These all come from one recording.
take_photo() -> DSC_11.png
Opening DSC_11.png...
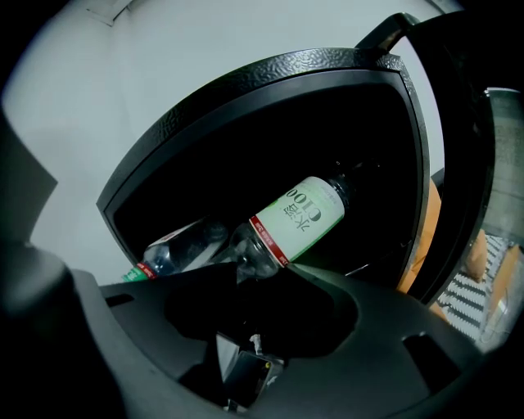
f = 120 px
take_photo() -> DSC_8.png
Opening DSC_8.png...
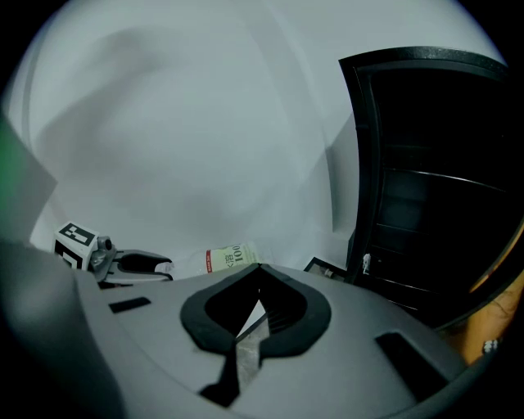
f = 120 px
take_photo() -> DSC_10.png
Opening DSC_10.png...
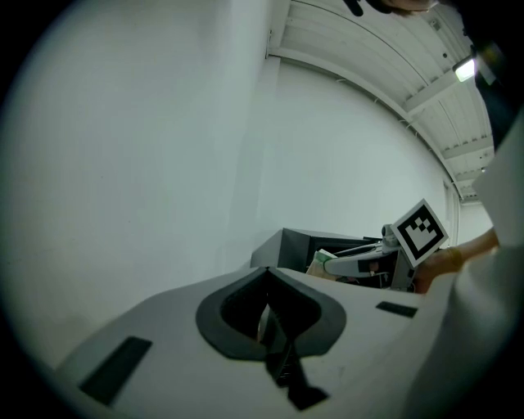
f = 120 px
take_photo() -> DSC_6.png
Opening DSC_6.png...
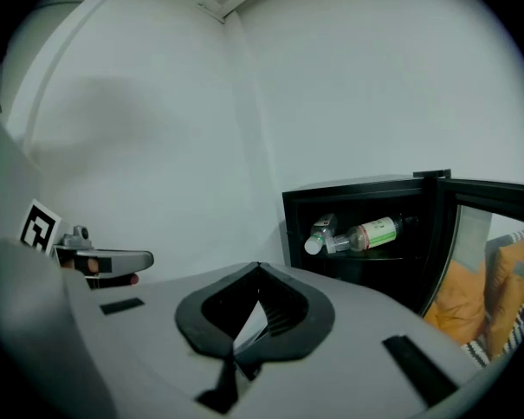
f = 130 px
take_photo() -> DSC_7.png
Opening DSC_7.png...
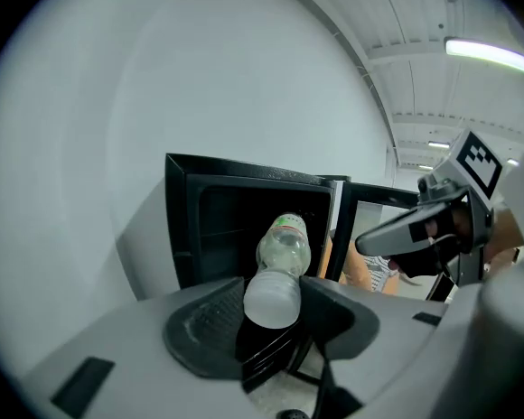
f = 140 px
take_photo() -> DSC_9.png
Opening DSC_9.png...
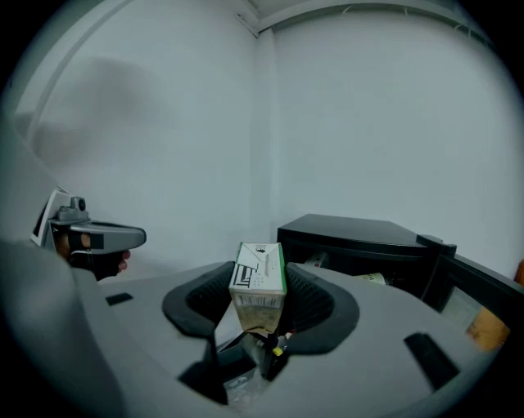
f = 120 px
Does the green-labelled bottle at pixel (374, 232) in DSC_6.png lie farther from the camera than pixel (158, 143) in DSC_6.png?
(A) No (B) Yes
A
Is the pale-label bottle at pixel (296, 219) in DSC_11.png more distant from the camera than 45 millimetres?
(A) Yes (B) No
A
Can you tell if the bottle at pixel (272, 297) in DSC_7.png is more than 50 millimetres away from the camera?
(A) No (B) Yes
B
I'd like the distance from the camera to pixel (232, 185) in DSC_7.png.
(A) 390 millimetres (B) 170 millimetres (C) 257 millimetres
B
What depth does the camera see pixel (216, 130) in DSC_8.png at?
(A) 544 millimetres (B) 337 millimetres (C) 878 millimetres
B
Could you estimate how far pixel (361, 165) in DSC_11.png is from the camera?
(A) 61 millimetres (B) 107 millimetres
B
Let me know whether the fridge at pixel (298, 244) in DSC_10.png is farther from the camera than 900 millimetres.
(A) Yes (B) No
B
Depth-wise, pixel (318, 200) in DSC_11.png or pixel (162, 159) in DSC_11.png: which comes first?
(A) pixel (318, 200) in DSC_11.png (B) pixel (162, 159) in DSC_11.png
B
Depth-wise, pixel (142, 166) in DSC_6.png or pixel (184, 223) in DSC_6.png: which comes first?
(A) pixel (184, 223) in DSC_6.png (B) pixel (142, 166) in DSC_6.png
B
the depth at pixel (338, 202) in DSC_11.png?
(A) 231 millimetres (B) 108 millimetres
B
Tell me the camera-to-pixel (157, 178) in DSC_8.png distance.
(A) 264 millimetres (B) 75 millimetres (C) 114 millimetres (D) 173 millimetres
A
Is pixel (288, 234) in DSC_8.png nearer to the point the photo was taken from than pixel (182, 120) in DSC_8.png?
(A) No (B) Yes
A
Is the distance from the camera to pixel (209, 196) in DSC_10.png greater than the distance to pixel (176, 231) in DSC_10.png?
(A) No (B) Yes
B
